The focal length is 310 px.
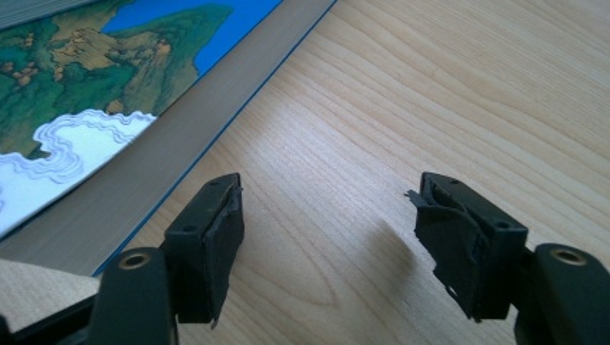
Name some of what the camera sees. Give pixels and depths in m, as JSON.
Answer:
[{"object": "blue book", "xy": [108, 71], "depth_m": 0.092}]

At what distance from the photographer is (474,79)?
6.19 inches

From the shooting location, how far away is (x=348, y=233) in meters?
0.112

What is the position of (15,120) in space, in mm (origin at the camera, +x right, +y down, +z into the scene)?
(-75, -14, 80)

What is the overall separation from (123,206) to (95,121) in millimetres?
25

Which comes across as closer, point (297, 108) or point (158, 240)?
point (158, 240)

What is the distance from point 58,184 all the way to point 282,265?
66 millimetres

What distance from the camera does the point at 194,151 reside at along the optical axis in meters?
0.115

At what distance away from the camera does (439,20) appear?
17.8cm

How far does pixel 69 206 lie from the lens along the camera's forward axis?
7.4cm

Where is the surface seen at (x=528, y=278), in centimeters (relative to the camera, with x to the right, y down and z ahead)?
(4.5, 2.1, 6.3)

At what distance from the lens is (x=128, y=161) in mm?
85

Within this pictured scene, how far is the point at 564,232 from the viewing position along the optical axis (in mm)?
121

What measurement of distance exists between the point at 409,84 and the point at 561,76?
0.289 feet

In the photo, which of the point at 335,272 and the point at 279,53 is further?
the point at 279,53

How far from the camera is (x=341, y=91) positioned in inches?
5.68

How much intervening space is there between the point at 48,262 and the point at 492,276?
10.4cm

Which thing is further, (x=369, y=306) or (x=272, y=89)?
(x=272, y=89)
